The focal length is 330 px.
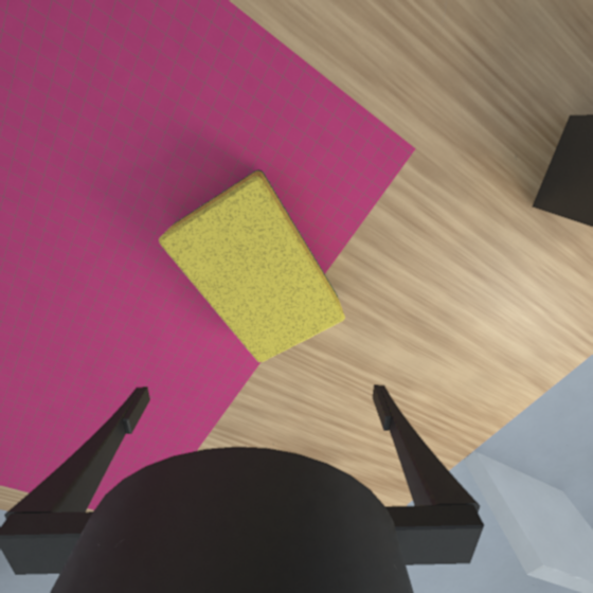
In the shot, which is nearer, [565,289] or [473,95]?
[473,95]

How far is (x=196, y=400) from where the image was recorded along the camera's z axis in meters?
0.29

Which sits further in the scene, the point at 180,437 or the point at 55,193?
the point at 180,437

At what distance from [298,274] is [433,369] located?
16.2 cm

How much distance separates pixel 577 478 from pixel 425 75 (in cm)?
235.9

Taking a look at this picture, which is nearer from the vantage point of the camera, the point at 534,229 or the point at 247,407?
the point at 534,229

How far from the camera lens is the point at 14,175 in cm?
19.7

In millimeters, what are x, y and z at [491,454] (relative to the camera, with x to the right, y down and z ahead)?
(951, 770, 1615)

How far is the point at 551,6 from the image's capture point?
174mm

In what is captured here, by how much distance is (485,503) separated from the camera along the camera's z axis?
180.7 cm

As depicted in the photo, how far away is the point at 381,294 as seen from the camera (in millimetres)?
248

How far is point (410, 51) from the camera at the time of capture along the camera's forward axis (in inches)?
7.06

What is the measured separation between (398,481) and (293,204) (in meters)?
0.31

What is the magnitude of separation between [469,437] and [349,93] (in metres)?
0.32

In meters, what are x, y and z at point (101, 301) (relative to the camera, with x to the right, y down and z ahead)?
(-0.140, 0.003, 0.238)

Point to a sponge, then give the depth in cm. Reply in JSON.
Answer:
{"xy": [254, 268], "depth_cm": 19.9}

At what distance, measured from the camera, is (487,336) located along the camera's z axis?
0.27 m

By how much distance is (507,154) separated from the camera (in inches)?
8.13
